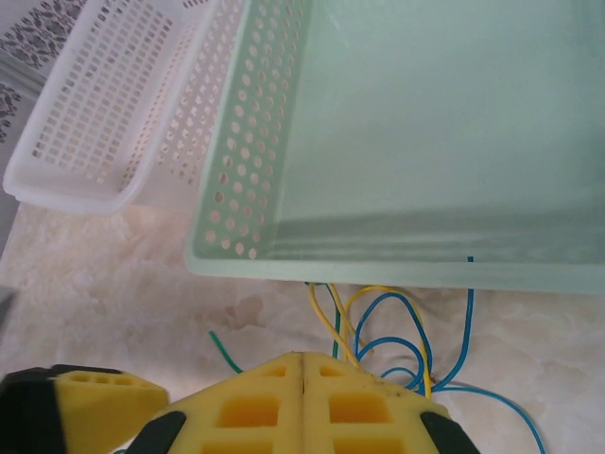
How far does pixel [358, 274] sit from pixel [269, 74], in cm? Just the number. 22.0
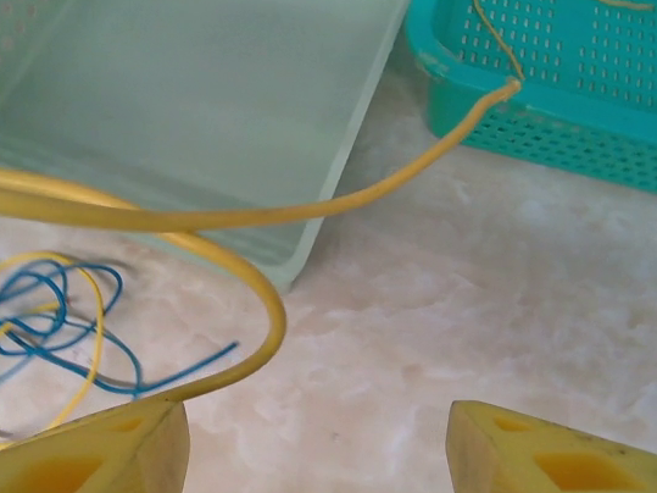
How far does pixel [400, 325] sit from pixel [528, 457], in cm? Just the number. 22.4
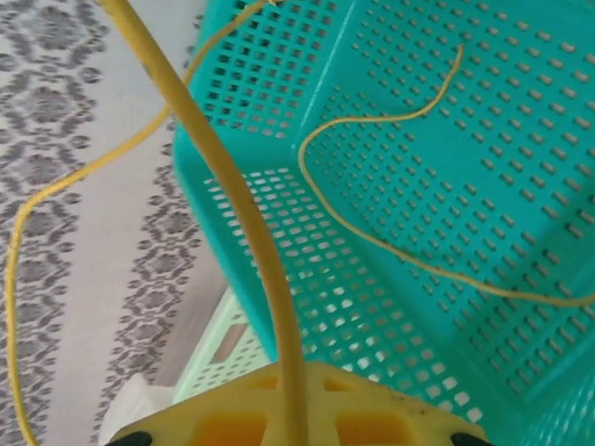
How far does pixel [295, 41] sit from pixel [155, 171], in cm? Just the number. 17.9
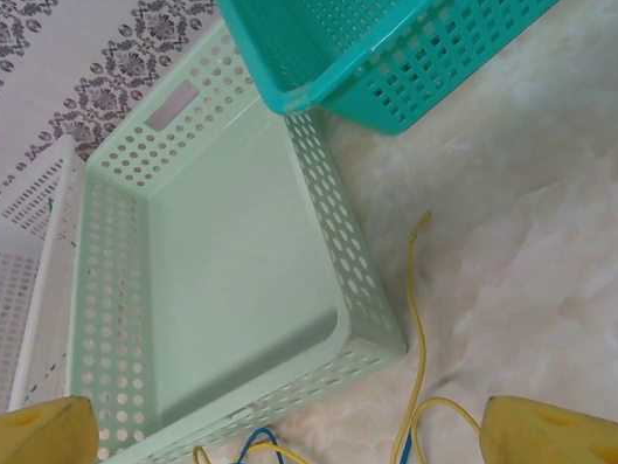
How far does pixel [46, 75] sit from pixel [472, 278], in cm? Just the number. 53.0
